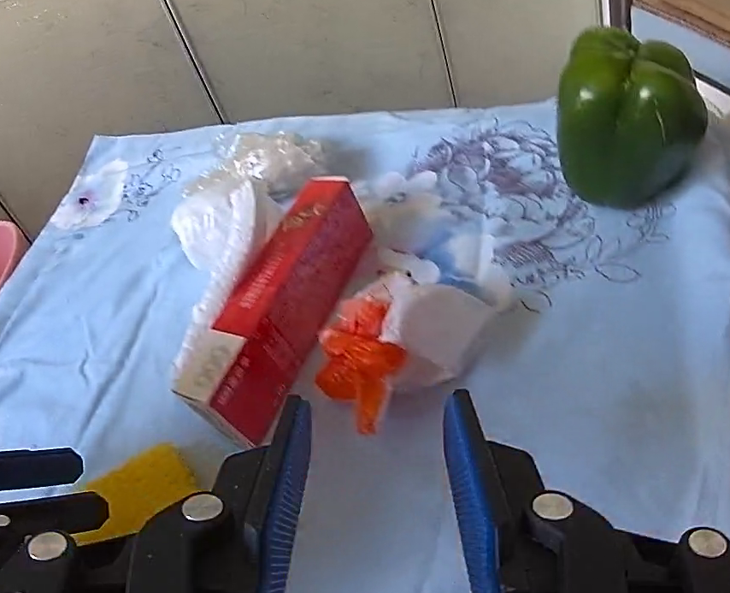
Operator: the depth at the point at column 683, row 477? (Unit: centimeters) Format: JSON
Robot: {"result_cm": 16.0}
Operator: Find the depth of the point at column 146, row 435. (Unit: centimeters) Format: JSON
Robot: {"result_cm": 24.5}
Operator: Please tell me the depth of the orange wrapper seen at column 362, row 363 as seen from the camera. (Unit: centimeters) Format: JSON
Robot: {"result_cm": 19.6}
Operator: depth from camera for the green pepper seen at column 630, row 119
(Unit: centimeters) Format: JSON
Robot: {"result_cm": 20.3}
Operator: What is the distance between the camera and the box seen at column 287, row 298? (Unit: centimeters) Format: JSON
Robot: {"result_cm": 23.6}
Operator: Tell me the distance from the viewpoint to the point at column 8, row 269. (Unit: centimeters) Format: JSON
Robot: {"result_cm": 37.9}
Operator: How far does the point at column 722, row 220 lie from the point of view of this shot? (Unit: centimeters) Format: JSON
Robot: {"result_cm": 21.6}
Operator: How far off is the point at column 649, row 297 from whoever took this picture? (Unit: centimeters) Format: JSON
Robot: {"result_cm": 21.5}
